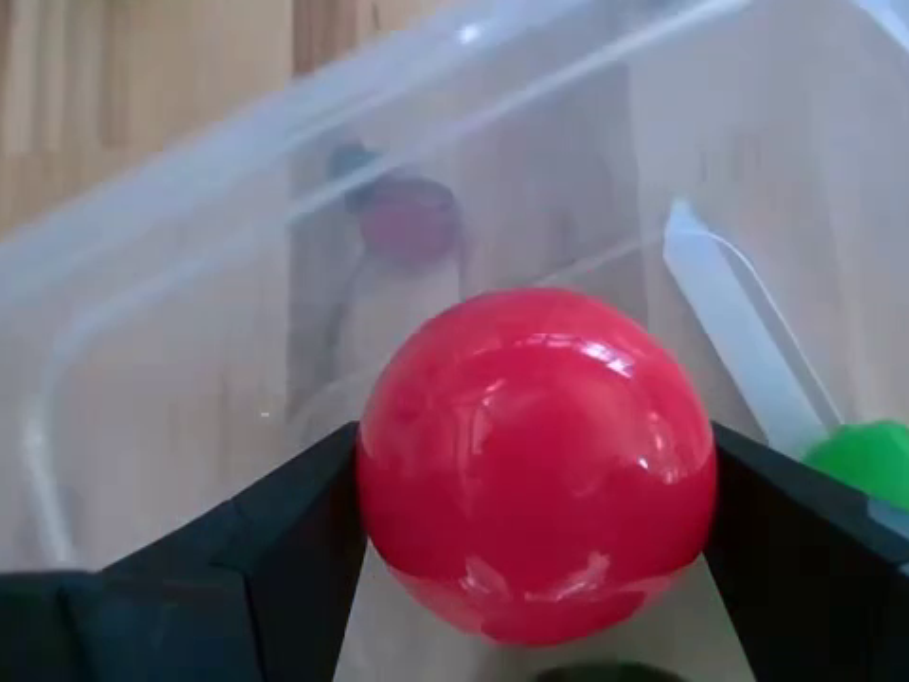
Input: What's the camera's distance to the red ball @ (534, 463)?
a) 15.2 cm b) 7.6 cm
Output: b
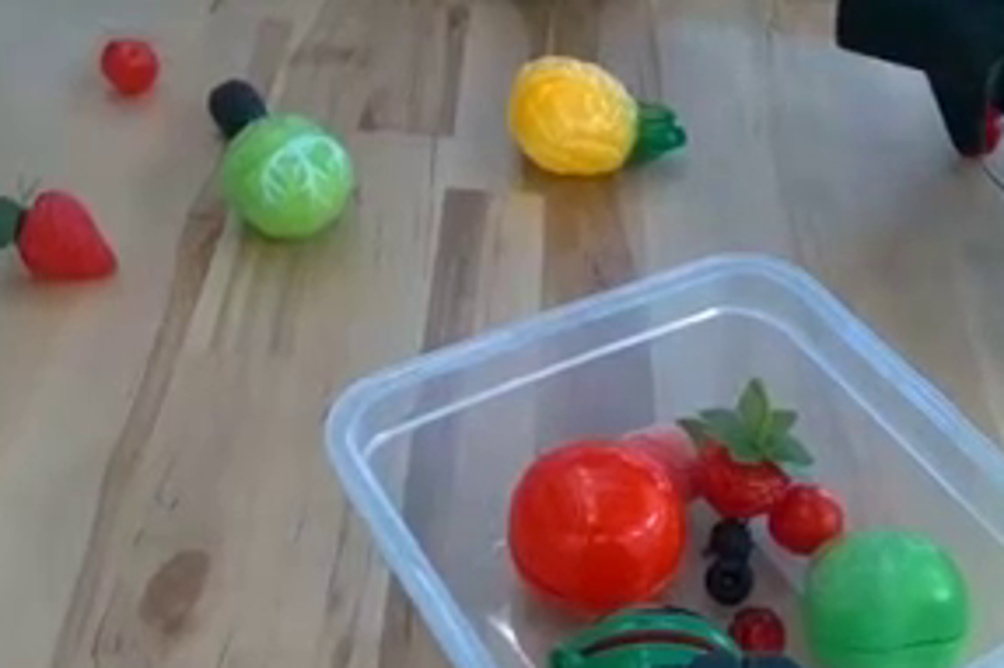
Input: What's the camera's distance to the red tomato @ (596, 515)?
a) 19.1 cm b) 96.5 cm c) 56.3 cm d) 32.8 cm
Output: d
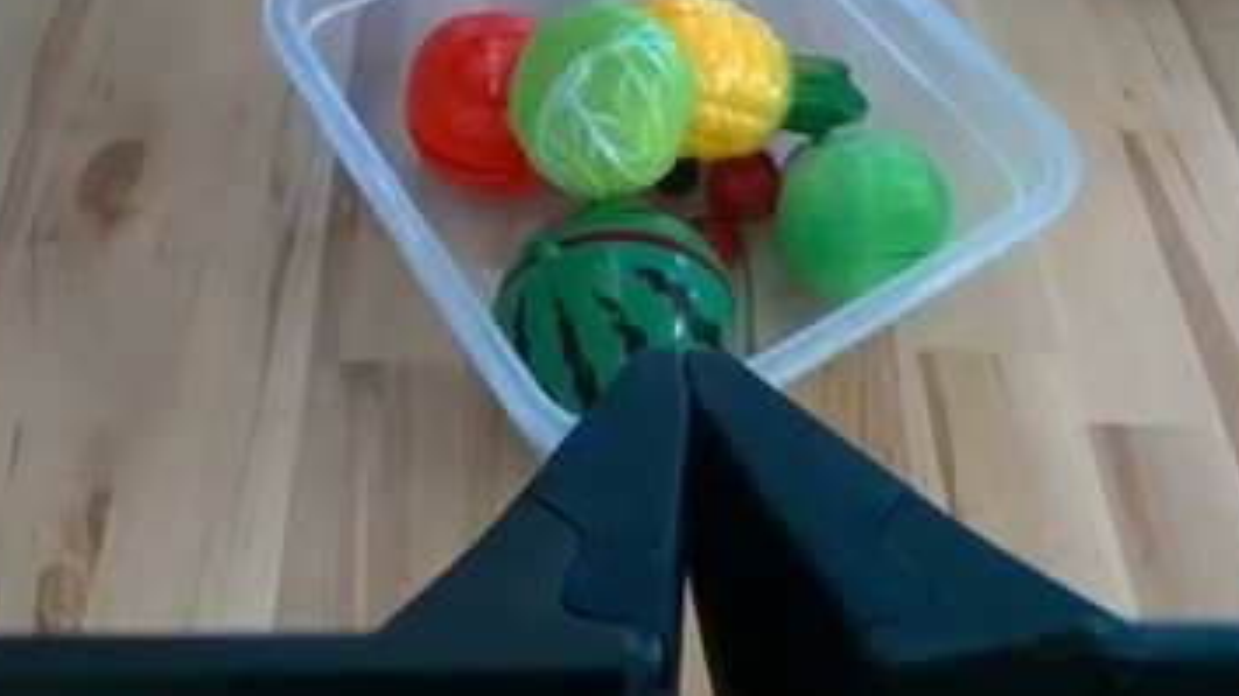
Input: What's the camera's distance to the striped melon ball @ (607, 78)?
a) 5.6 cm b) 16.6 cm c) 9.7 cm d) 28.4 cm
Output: d
